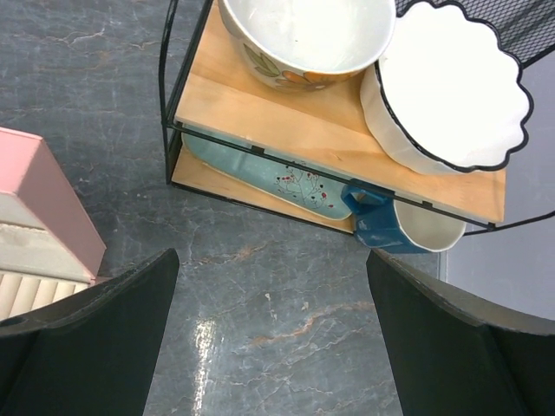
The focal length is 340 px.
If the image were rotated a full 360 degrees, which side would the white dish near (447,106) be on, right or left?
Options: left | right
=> right
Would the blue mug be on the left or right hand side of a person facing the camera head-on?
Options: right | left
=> left
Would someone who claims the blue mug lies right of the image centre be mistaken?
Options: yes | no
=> no
